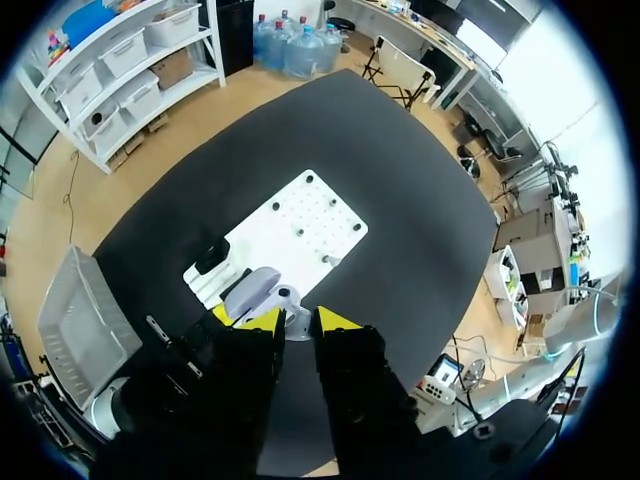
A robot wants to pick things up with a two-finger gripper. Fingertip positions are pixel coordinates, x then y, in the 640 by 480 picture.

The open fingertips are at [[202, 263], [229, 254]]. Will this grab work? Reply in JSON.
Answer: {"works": false, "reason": "too_narrow"}

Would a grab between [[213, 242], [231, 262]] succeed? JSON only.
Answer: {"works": true}

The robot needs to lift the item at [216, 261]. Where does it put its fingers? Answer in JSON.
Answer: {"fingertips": [[207, 247], [225, 270]]}

